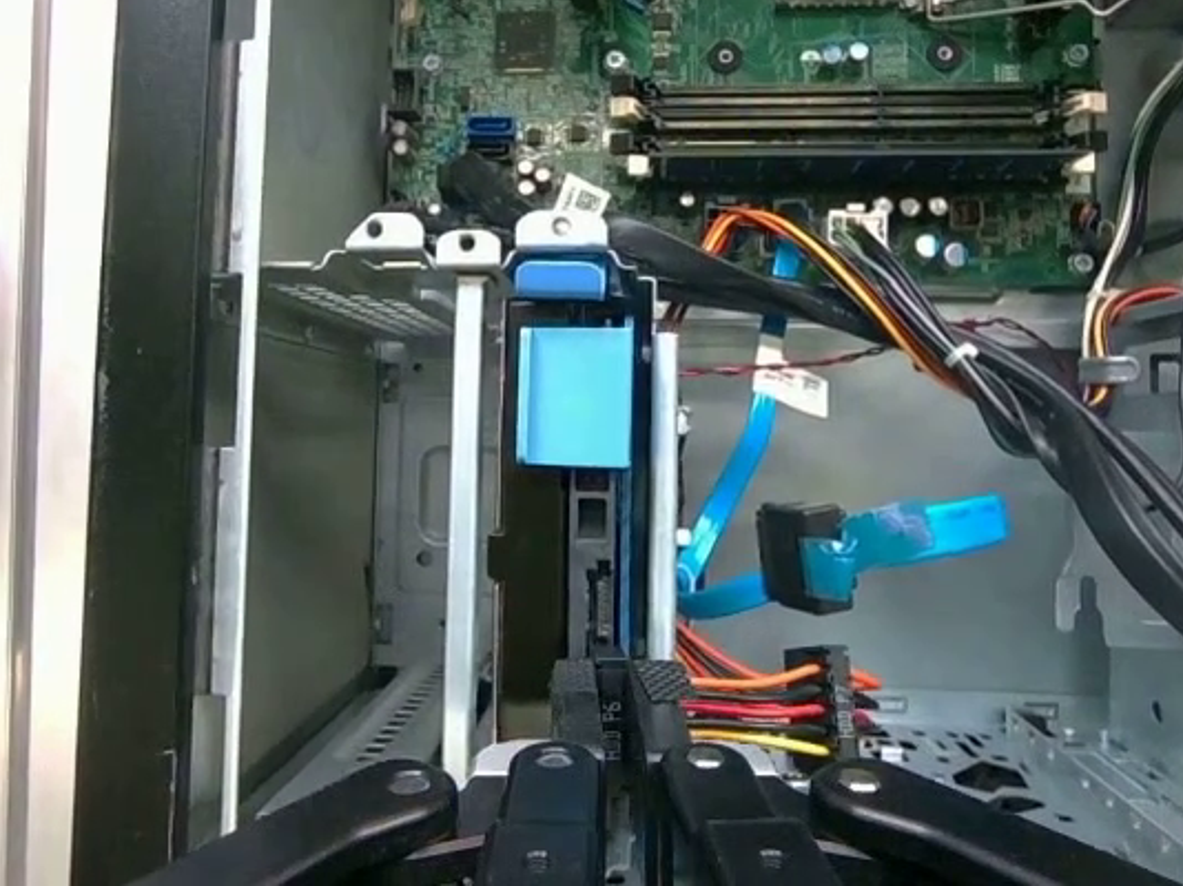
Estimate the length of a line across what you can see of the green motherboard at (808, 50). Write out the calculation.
Physical size ≈ 24.4 cm
Endpoints: (398, 32), (1098, 63)
Apparent size = √((1098 - 398)² + (63 - 32)²) = 701 px
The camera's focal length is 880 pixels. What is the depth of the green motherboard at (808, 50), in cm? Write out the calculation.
Distance from the camera = focal length × physical size / apparent size = 880 × 24.4 / 701 = 30.6 cm
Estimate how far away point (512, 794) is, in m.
0.103
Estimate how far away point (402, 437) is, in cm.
32.3
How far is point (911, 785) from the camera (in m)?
0.107
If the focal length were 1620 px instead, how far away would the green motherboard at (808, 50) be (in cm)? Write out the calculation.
Distance from the camera = focal length × physical size / apparent size = 1620 × 24.4 / 701 = 56.4 cm
